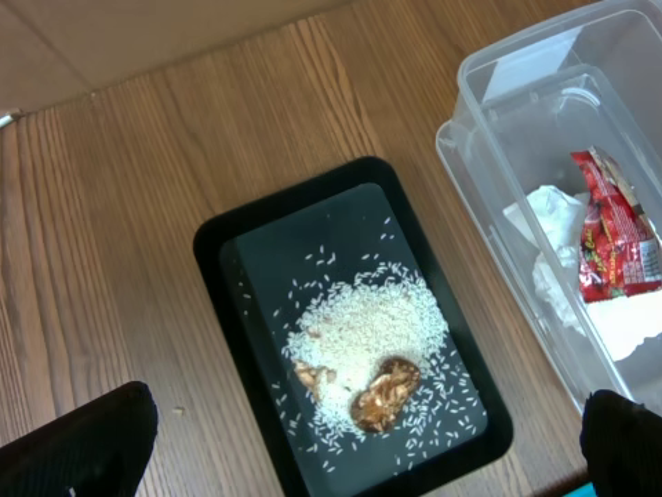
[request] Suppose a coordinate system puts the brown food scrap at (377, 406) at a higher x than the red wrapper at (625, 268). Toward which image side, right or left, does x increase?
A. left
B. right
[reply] A.
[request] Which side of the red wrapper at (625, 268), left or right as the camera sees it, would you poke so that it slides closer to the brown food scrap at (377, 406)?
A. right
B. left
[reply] A.
